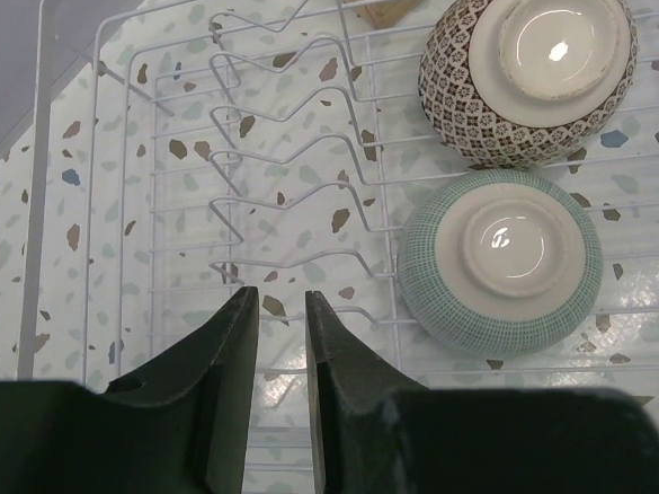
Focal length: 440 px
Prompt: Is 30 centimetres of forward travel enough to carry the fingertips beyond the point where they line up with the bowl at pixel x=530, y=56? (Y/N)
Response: Y

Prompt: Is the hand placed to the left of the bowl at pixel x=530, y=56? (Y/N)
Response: Y

